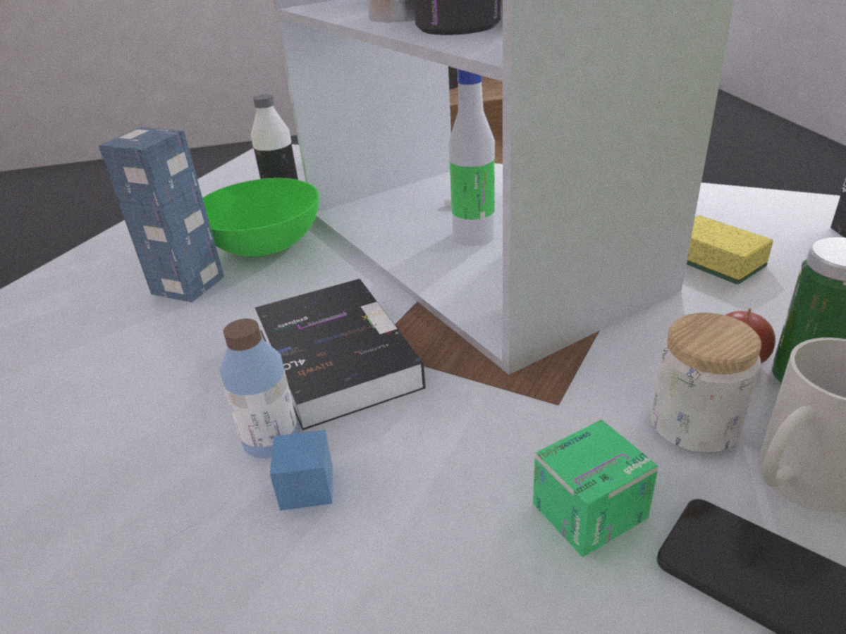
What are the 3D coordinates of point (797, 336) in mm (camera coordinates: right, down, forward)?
(347, 18, 601)

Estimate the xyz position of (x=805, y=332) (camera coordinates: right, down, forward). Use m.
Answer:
(0.349, 0.014, 0.592)

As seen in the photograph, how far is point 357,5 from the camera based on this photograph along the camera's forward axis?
842 mm

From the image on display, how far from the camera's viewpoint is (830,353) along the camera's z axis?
520 mm

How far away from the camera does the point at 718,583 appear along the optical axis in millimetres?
461

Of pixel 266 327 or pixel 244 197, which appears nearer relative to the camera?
pixel 266 327

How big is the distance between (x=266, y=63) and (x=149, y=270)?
3.430m

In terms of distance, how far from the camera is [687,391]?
54.1cm

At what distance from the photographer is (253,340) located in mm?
551

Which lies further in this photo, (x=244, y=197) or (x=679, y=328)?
(x=244, y=197)

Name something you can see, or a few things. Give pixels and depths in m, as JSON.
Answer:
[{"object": "bottle", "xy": [471, 166], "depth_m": 0.836}]

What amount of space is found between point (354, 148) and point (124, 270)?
386mm

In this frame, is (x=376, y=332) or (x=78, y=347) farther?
(x=78, y=347)

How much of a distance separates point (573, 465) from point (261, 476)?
279 millimetres

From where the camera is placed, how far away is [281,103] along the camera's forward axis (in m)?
4.035

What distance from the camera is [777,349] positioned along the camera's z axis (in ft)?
2.084

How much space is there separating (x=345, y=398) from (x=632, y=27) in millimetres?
425

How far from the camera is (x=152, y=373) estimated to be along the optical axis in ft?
2.380
